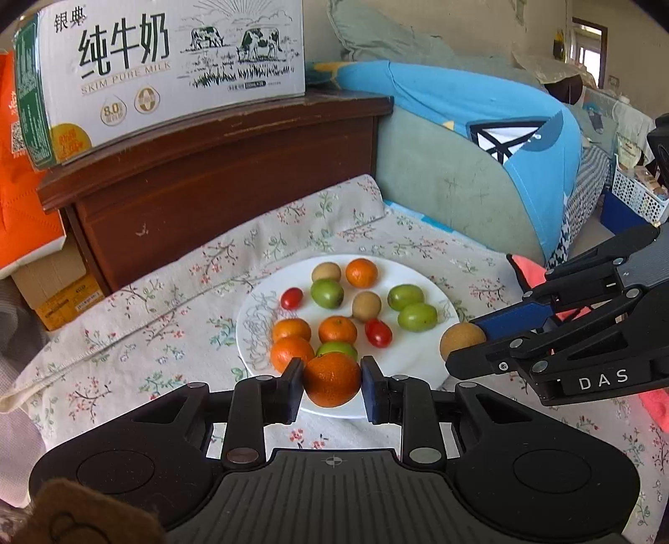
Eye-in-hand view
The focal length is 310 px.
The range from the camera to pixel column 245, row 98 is thirty-three centimetres.
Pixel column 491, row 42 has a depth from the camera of one hundred two centimetres.
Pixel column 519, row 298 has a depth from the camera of thirty-two centimetres.
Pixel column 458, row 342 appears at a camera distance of seventeen centimetres.
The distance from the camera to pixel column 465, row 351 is sixteen centimetres.
